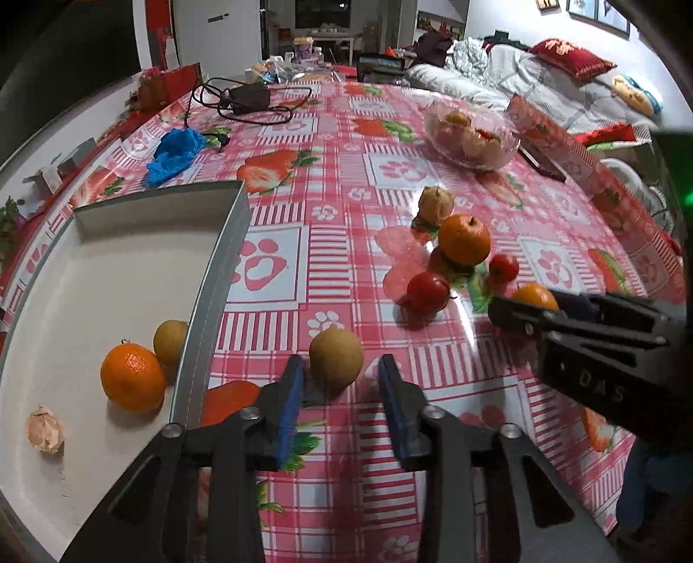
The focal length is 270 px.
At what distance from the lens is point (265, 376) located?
4.99 inches

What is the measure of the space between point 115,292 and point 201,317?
0.11 metres

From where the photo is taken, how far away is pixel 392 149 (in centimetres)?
26.9

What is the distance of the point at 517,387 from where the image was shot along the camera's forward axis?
4.91 inches

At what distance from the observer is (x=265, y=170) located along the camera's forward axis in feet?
0.76

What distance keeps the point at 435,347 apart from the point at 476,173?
23.3cm

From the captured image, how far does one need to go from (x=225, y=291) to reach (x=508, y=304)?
0.537ft

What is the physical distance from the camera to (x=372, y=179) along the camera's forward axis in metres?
0.23

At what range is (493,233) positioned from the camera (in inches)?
7.73

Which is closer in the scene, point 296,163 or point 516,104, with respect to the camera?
point 296,163

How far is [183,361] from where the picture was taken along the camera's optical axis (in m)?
0.09

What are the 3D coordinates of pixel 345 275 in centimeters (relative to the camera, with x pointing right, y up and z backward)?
(0.4, 1.2, -16.3)

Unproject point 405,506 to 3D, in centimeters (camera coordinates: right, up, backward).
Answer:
(3.0, -9.8, -9.2)

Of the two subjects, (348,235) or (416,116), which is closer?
(348,235)

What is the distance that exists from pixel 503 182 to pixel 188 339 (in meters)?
0.34

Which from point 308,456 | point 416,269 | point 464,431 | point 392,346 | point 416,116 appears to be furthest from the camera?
point 416,116

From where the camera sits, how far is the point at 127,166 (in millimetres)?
251
